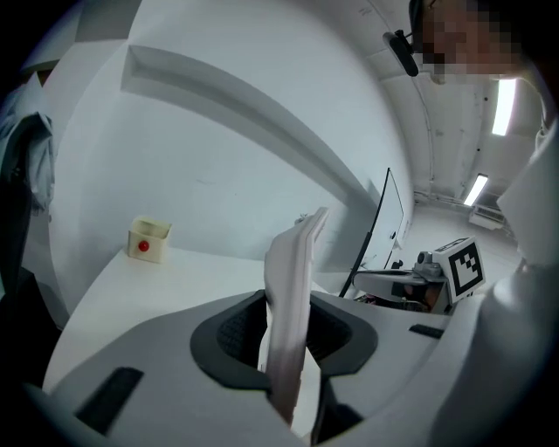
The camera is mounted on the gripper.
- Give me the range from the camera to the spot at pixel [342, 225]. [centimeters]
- around 126.9 cm
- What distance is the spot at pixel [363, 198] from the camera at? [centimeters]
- around 131.0 cm
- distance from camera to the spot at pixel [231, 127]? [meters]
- around 0.555 m
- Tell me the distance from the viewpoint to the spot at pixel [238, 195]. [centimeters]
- around 65.8 cm
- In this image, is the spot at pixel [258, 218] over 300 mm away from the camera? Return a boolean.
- true
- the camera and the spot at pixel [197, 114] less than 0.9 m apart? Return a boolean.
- true
